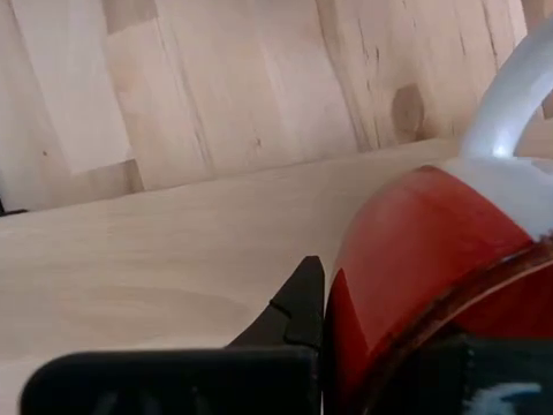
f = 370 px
Taking depth into account, pixel (323, 242) and pixel (33, 345) are 0.156 meters apart.
Pixel (92, 156) sits 0.225 meters from the camera.
Between pixel (400, 161) and pixel (167, 106), the greater distance from the camera belongs to pixel (167, 106).
Looking at pixel (149, 164) and pixel (342, 182), the camera sits closer to pixel (342, 182).
Looking through the camera, pixel (33, 345) is about 0.195 meters away.
The distance between the lens and pixel (323, 242) is 0.162 meters.
